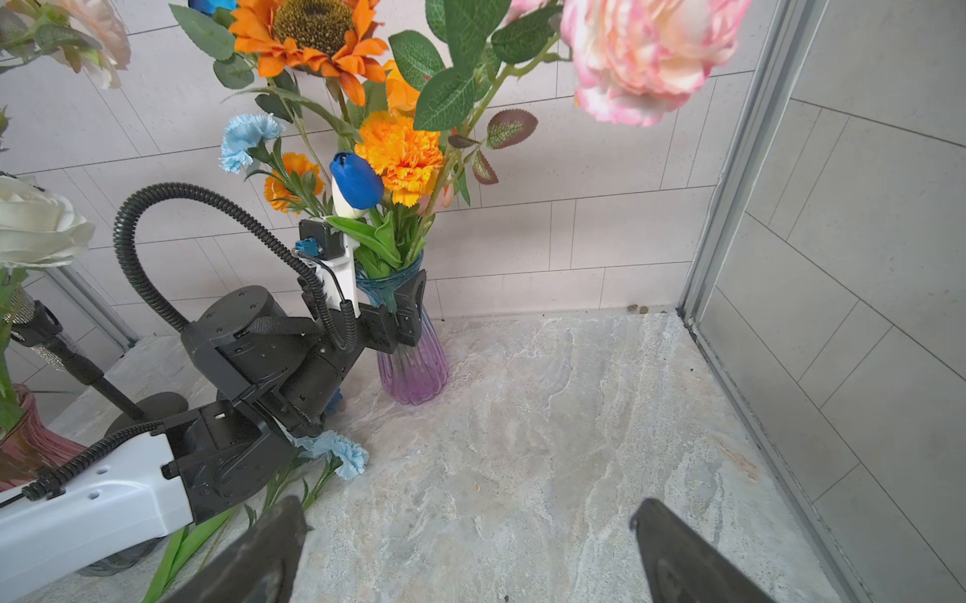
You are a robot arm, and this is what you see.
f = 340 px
Input: Determine whether the light blue carnation at column 345, row 455 is within 30 centimeters of the end-effector fingertips. Yes or no?
Output: No.
